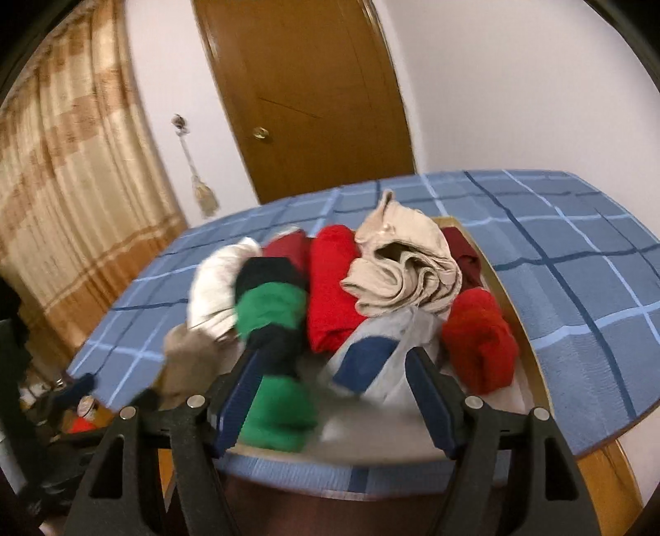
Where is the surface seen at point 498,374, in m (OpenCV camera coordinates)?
(0.097, 0.053, 0.119)

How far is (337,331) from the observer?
6.65 inches

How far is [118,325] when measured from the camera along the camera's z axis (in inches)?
13.97

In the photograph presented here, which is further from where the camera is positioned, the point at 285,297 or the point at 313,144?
the point at 313,144

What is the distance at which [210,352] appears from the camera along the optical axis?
0.653 feet

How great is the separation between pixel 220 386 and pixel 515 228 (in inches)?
14.23

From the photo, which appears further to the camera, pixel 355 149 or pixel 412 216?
pixel 355 149

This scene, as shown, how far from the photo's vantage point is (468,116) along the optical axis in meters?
0.78

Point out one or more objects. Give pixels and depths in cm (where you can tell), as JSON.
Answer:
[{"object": "white roll", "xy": [217, 285], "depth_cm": 22.3}, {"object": "green-and-black striped roll", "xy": [272, 313], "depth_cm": 17.0}, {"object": "shallow wooden drawer", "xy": [504, 285]}, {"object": "bright red roll", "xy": [330, 289], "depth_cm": 18.9}]

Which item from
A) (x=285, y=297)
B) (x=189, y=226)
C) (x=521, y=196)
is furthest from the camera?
(x=189, y=226)

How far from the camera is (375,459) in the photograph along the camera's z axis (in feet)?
0.41

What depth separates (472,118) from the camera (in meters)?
0.77

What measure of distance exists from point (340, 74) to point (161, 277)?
1.22 meters

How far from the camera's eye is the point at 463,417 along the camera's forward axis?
67 mm

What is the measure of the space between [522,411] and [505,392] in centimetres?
1.9

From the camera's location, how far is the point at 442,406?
72mm

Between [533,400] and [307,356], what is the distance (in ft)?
0.54

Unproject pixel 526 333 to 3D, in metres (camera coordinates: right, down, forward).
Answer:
(0.130, 0.033, 0.131)
